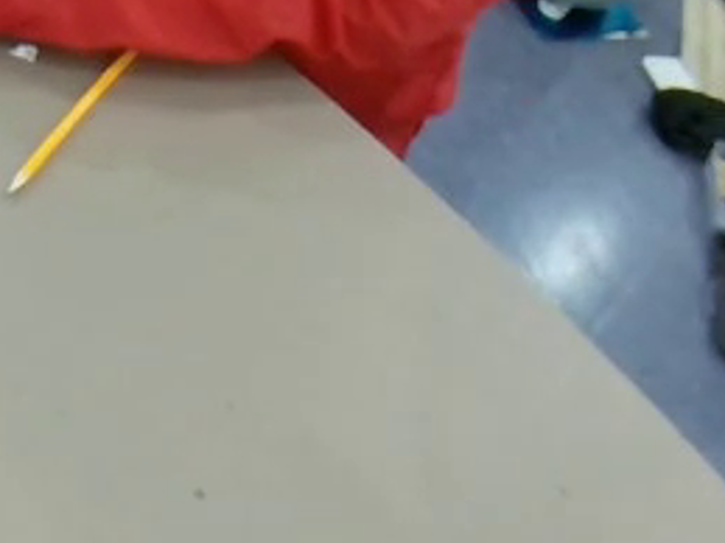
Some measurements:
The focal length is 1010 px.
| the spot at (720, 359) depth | 1922mm. |
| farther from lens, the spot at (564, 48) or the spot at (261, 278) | The spot at (564, 48). |
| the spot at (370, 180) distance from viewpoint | 634mm. |
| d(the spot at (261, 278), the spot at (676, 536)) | 291mm. |
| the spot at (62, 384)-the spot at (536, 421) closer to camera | The spot at (62, 384). |
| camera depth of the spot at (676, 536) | 582mm. |
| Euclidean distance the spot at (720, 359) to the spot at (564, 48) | 760mm. |
